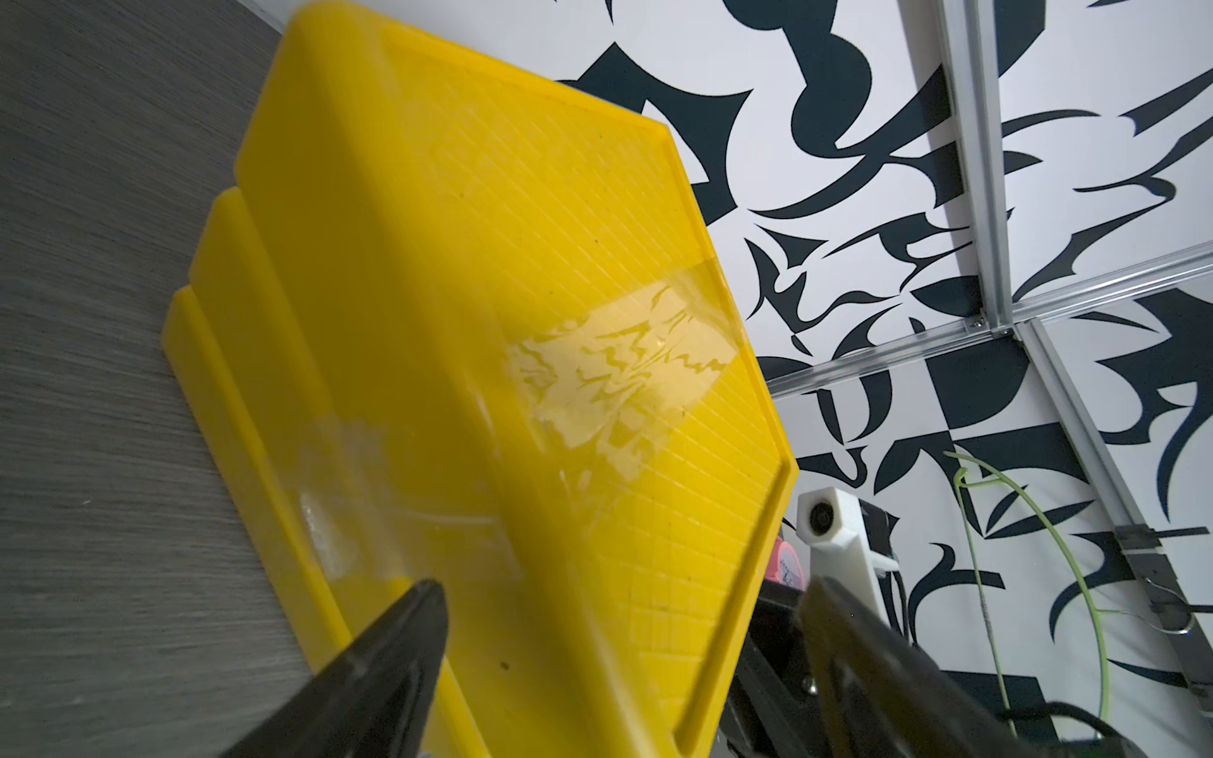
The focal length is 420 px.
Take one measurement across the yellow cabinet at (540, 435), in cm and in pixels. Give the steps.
Real size ≈ 27.4 cm
Edges: (177, 294), (777, 528)
Apparent size = √((777 - 177)² + (528 - 294)²) = 644 px
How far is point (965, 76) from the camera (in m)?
0.365
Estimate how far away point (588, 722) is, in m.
0.103
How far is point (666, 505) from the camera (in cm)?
14.2
